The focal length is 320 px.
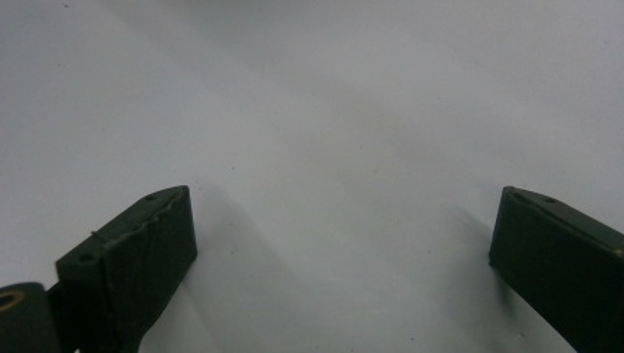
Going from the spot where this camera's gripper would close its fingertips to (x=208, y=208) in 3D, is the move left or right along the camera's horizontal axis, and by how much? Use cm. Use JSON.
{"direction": "left", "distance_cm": 4.3}

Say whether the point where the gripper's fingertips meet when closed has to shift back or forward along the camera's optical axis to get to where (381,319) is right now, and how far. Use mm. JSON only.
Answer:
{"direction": "back", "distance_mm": 20}

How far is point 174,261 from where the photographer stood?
76mm

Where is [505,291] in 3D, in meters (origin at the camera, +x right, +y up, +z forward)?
(0.059, -0.035, 0.096)

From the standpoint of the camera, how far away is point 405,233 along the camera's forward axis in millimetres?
104

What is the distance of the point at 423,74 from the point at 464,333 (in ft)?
0.32

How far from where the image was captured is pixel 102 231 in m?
0.06

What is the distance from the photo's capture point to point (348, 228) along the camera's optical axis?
0.10 metres

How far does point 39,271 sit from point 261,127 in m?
0.08

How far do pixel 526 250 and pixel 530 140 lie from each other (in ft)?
0.21

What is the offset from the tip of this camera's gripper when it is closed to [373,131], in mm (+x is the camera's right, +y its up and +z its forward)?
(14, 23, 9)

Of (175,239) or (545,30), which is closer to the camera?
(175,239)

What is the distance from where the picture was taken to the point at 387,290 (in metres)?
0.10

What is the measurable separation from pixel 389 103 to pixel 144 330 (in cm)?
10.8

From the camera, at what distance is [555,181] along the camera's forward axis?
112 mm

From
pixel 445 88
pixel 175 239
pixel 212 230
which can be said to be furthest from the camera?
pixel 445 88

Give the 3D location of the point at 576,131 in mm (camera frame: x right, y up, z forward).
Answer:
(101, 17, 121)

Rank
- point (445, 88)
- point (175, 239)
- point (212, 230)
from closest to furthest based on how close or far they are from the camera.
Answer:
point (175, 239)
point (212, 230)
point (445, 88)

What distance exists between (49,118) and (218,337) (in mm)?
108

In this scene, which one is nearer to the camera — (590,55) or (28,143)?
(28,143)

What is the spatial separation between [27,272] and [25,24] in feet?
0.40

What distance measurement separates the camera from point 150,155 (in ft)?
0.38

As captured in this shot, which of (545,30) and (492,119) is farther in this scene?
(545,30)

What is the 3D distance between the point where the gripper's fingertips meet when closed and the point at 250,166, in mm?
32

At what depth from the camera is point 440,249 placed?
102mm

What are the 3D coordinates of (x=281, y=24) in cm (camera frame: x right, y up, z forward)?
(-1.4, 7.1, 14.8)

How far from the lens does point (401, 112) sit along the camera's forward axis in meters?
0.12
